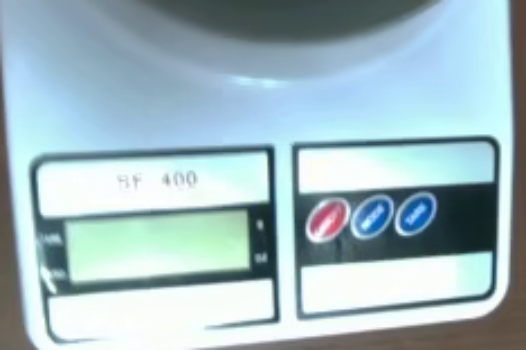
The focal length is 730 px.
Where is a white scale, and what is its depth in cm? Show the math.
Location: (268, 205)
Edge pixels: (4, 94), (509, 62)
Apparent size = √((509 − 4)² + (94 − 62)²) = 506 px
Real size ≈ 15.0 cm
Depth = focal length × real size ÷ apparent size = 730 × 15.0 ÷ 506 = 21.6 cm
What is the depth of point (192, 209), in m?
0.22
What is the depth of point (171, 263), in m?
0.22
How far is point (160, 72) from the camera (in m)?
0.21
